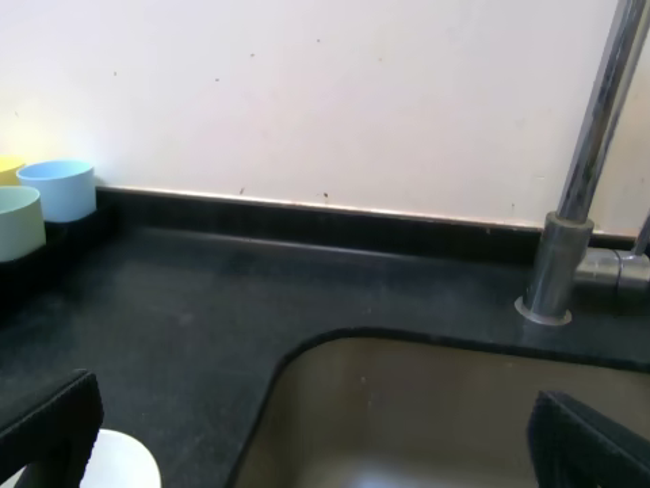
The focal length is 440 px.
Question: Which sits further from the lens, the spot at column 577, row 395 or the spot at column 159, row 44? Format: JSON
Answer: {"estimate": "spot at column 159, row 44"}

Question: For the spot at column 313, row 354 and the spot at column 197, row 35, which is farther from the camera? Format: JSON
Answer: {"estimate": "spot at column 197, row 35"}

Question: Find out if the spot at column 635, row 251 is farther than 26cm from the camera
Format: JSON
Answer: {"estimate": true}

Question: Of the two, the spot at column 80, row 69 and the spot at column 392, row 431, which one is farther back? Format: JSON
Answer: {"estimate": "spot at column 80, row 69"}

